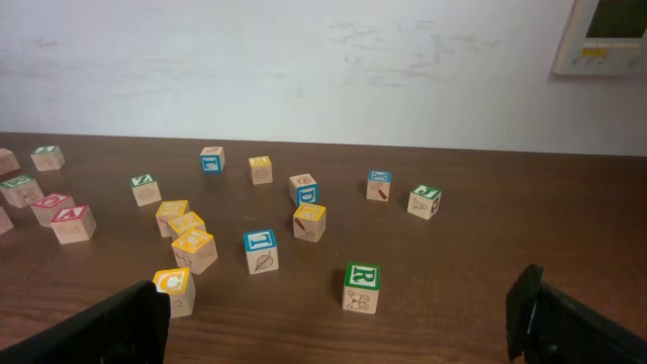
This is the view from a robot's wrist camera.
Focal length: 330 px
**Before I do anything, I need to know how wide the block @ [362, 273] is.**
About 29 mm.

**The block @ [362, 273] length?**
About 42 mm.

